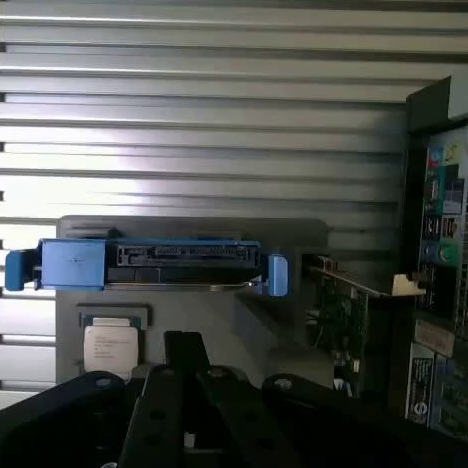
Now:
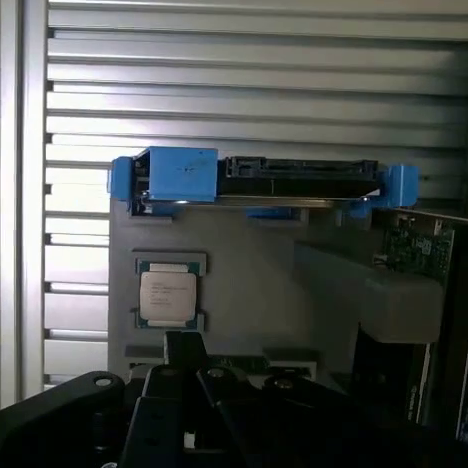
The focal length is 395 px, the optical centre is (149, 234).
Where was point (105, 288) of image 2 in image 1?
[54, 339]
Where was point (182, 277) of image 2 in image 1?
[124, 331]
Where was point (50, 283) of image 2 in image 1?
[1, 335]
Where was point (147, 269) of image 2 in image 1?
[90, 323]
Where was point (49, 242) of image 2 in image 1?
[0, 295]
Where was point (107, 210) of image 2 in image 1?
hidden
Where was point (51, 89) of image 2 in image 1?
[0, 150]
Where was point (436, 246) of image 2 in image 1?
[355, 308]
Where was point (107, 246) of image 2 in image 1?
[55, 299]
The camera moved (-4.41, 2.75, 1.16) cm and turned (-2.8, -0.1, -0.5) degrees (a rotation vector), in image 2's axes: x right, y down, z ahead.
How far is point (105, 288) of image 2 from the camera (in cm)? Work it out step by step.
Match in image 1: (54, 339)
Lens distortion: small
Corrected for the turn = (54, 339) rotated by (2.8, 0.1, 0.5) degrees = (55, 318)
Parallax in x = 55 − 105 = -50 px
Pixels from centre = 55 − 149 = -94 px
Depth = (focal length × move right − pixels from centre × move ahead) ÷ parallax = (395 × (-4.41) − (-94) × 1.16) ÷ (-50) = (-1741.95 − (-109.04)) ÷ (-50) = -1632.91 ÷ (-50) = 32.7 cm
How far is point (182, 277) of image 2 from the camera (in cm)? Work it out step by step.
Match in image 1: (124, 331)
Lens distortion: small
Corrected for the turn = (124, 331) rotated by (2.8, 0.1, 0.5) degrees = (124, 311)
Parallax in x = 124 − 182 = -58 px
Pixels from centre = 124 − 149 = -25 px
Depth = (focal length × move right − pixels from centre × move ahead) ÷ parallax = (395 × (-4.41) − (-25) × 1.16) ÷ (-58) = (-1741.95 − (-29)) ÷ (-58) = -1712.95 ÷ (-58) = 29.5 cm
